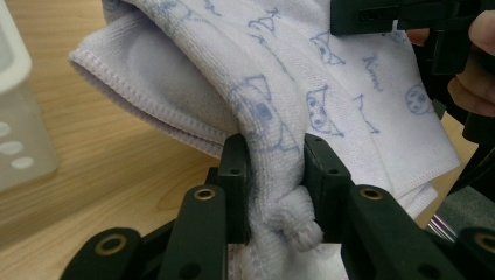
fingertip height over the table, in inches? roughly 3.1 inches
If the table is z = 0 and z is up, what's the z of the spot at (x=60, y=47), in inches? roughly 0.0 inches
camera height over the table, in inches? roughly 6.6 inches
